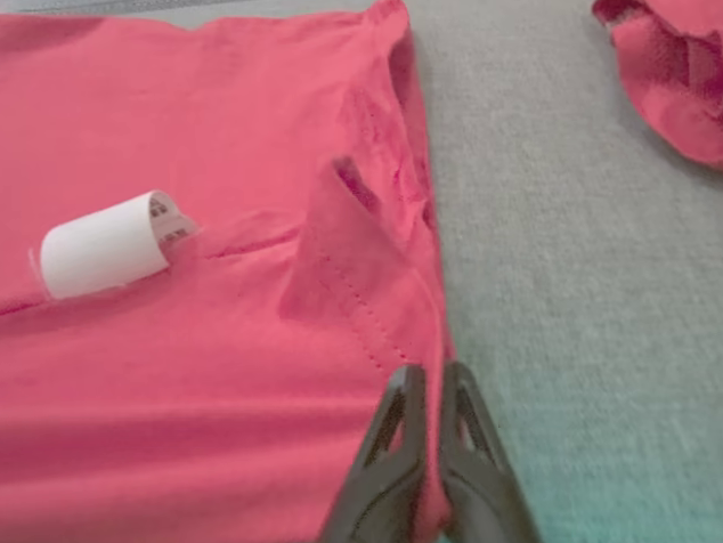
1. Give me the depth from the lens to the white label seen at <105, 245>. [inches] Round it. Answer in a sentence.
Seen from the camera, the white label seen at <105, 245> lies at a depth of 5 in.
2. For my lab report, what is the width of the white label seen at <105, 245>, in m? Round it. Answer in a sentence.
The white label seen at <105, 245> has a width of 0.02 m.
